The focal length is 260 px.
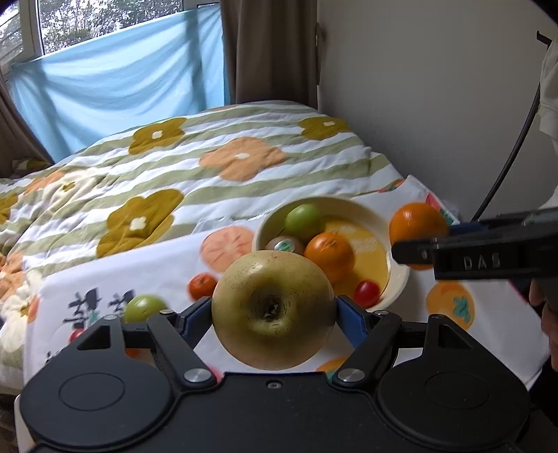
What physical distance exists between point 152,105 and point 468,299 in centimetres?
162.1

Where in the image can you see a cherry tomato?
[366,293]

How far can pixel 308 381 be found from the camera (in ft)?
0.200

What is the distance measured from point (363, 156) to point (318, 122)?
1.080 ft

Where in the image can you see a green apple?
[145,307]

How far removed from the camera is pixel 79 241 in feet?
2.071

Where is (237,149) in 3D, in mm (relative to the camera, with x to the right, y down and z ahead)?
(-133, -330, 884)

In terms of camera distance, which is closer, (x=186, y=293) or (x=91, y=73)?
(x=186, y=293)

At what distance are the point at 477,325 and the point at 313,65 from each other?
1428 millimetres

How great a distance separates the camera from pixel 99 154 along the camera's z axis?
0.929 m

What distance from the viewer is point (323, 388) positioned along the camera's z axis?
5.8cm

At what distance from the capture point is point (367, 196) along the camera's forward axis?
0.438 m

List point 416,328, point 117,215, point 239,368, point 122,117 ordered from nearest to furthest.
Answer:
point 416,328 < point 239,368 < point 117,215 < point 122,117

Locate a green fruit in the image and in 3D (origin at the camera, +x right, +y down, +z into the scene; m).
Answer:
(303, 218), at (0.037, -0.029, 0.323)

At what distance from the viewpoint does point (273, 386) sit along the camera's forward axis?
61mm

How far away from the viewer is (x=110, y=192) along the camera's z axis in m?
0.770

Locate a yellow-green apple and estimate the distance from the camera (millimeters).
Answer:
(274, 310), 122 millimeters

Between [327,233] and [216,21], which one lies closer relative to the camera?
[327,233]

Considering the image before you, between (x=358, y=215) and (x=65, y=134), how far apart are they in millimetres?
1648

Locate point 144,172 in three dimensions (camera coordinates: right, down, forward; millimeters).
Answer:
(-462, -247, 821)

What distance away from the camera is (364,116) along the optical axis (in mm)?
1068
